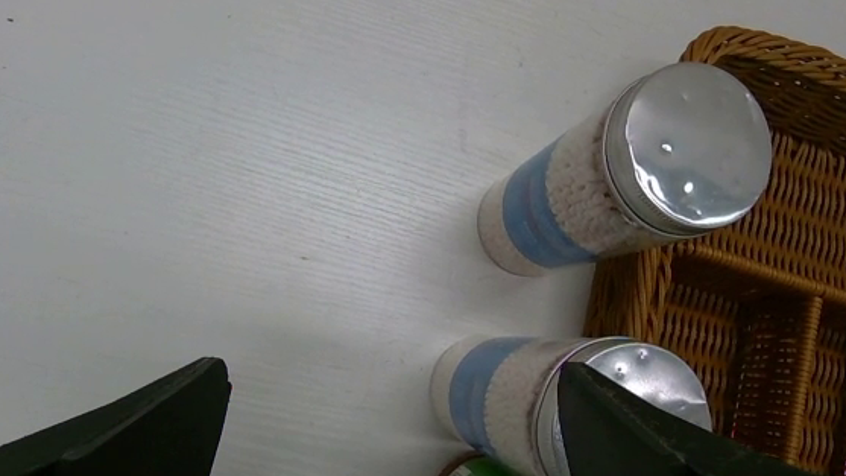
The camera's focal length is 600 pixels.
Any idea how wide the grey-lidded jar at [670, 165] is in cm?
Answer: 5.1 cm
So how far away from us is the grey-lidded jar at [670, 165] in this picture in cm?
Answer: 19.3 cm
